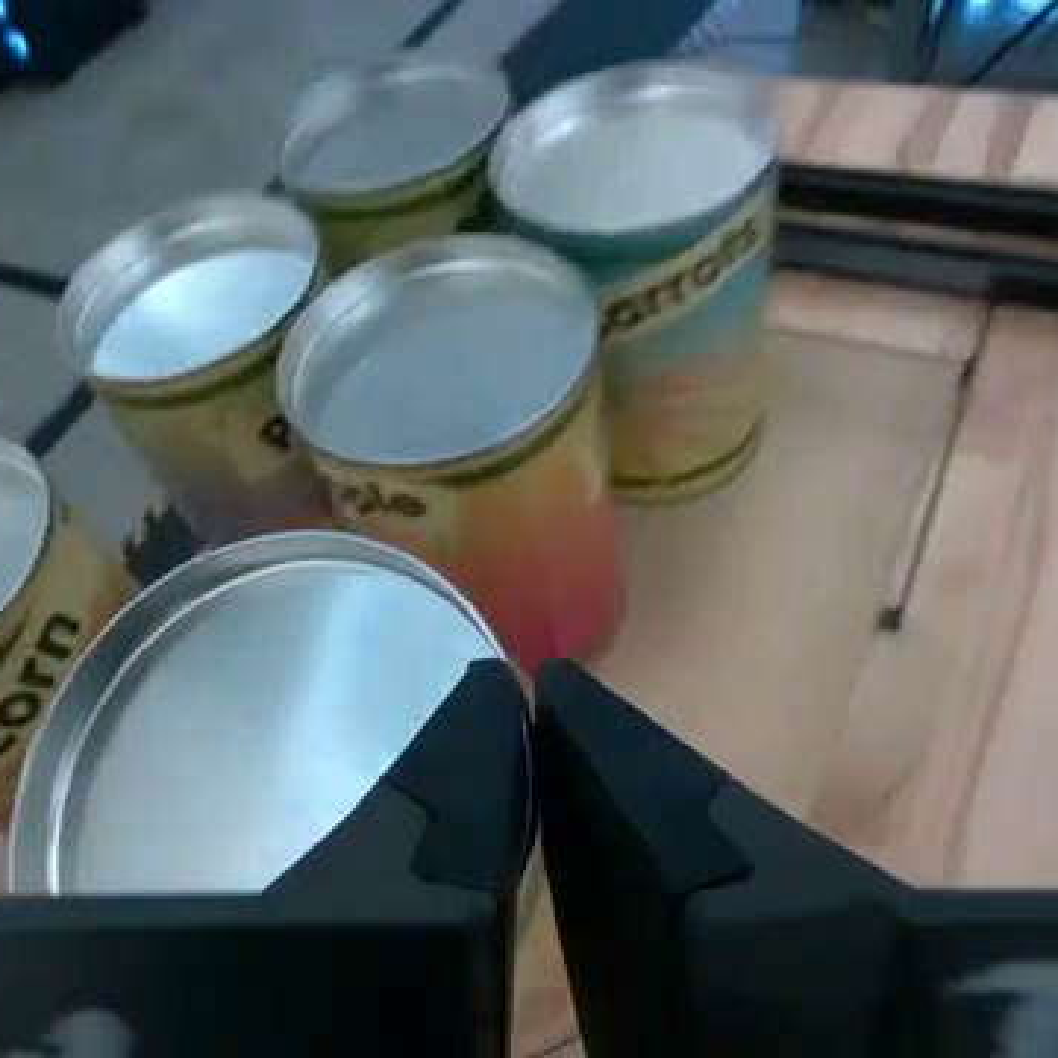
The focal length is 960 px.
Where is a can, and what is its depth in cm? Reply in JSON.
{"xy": [639, 151], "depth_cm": 22.0}
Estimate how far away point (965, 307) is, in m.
0.484
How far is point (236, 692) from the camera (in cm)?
13.5
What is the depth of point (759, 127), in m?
0.214
